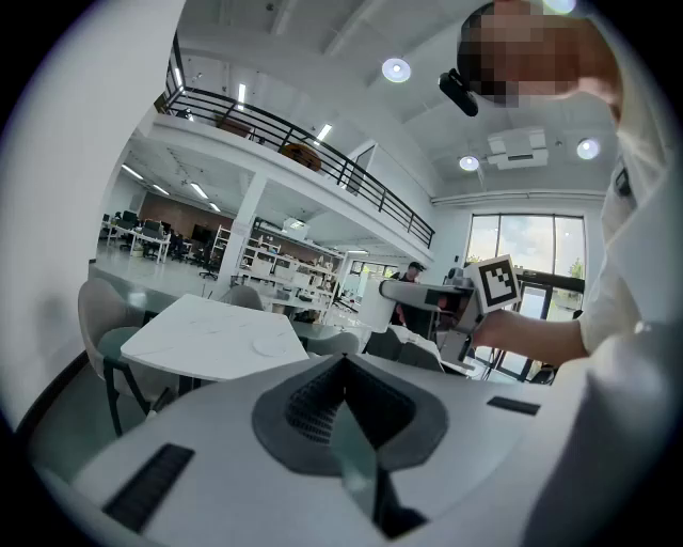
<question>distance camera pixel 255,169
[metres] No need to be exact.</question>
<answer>Close to 2.2 m.</answer>
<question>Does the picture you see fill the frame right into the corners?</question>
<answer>No, the corners are black, as in a fisheye view.</answer>
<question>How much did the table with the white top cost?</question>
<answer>I can't tell what the table cost from a photo.</answer>
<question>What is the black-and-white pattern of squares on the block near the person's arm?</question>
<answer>A fiducial marker</answer>
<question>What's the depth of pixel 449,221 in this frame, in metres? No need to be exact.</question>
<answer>Pixel 449,221 sits about 4.8 m away.</answer>
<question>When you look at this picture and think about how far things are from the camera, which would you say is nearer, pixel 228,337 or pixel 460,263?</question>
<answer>Pixel 228,337 is in front.</answer>
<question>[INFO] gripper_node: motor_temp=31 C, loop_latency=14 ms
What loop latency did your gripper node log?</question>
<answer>The logged loop latency was 14 ms.</answer>
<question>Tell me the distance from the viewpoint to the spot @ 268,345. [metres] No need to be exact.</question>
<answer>Depth: 0.7 m.</answer>
